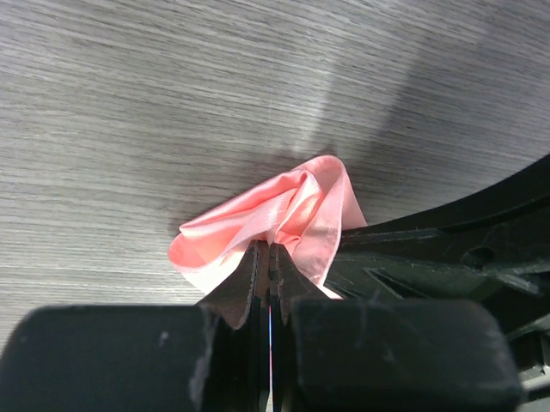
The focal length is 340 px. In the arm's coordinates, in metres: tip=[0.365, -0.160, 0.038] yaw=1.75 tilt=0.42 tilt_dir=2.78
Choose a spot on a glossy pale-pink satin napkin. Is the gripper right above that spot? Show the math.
Glossy pale-pink satin napkin: at (301, 209)
Where the gripper would land: (257, 220)
Error right in the image ~ 0.016 m
Error up in the image ~ 0.016 m
Image right, in the arm's axes = (cos(yaw), sin(yaw)) = (cos(1.75), sin(1.75)) = (-0.178, 0.984)
Image up, in the arm's axes = (-sin(yaw), cos(yaw)) = (-0.984, -0.178)
Move = error right * image right + error up * image up = 0.016 * (-0.178, 0.984) + 0.016 * (-0.984, -0.178) = (-0.019, 0.013) m
Goal = tip + move = (0.365, -0.160) + (-0.019, 0.013) = (0.346, -0.147) m
Length of the move = sqrt((-0.019)**2 + 0.013**2) = 0.023 m
Lined up (within 0.02 m)? 0.023 >= 0.02, so no
